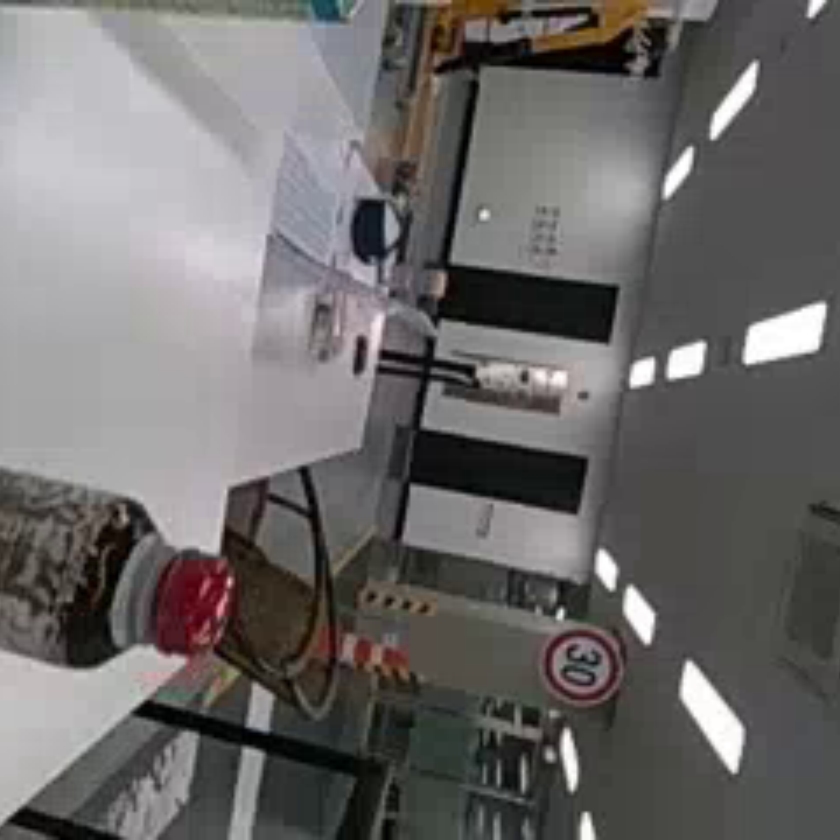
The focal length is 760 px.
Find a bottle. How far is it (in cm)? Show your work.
Position in the image: (19, 561)
Edges: (22, 652), (63, 486)
Span in the image = √((63 - 22)² + (652 - 486)²) = 171 px
Actual span ≈ 5.9 cm
Distance from the camera = focal length × actual span / span in the image = 760 × 5.9 / 171 = 26.2 cm
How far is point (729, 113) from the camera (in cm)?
601.7
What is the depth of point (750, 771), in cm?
381.5
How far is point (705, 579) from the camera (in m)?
4.896
